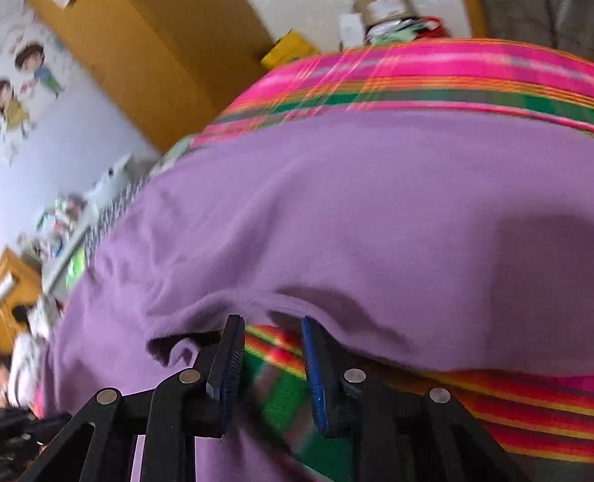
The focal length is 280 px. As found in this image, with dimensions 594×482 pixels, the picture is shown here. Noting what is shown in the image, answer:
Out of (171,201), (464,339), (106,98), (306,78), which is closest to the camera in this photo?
(464,339)

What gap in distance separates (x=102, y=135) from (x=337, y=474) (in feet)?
6.03

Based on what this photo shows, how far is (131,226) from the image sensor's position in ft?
0.98

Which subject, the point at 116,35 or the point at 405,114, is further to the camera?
the point at 116,35

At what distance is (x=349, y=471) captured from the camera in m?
0.09

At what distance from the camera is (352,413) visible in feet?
0.23

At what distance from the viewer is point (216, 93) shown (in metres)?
1.00

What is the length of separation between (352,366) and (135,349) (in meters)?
0.18

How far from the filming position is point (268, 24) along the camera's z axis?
3.631ft

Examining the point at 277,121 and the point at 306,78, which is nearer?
the point at 277,121

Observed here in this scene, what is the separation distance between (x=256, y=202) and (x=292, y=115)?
152mm

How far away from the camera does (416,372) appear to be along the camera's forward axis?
10.3 centimetres

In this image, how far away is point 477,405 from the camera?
0.08 m

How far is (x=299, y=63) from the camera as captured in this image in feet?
1.41

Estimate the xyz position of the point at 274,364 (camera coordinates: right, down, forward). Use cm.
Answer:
(-1.1, 6.4, 13.5)

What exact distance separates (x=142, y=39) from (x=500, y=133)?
1.18 m

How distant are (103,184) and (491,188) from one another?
1533mm

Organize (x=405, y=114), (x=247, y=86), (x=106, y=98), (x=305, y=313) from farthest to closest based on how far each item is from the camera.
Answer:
(x=106, y=98), (x=247, y=86), (x=405, y=114), (x=305, y=313)

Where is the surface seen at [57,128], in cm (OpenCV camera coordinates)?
(-133.4, -66.6, 104.6)

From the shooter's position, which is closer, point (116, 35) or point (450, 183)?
point (450, 183)

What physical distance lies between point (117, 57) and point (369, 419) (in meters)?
1.35

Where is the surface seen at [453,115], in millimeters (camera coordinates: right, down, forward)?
(118, -94, 170)

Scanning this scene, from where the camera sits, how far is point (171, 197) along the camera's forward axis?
29.4 cm
